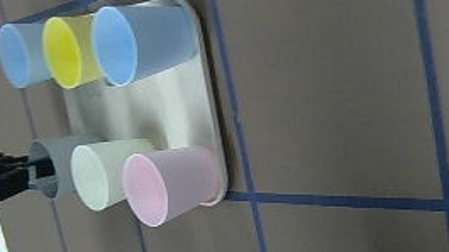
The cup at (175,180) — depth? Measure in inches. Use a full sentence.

The camera sees the cup at (175,180) at a depth of 30.7 in.

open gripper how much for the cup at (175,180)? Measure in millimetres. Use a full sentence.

The estimated width of the cup at (175,180) is 66 mm.

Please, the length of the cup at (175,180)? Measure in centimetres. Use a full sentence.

End to end, the cup at (175,180) spans about 10.0 cm.

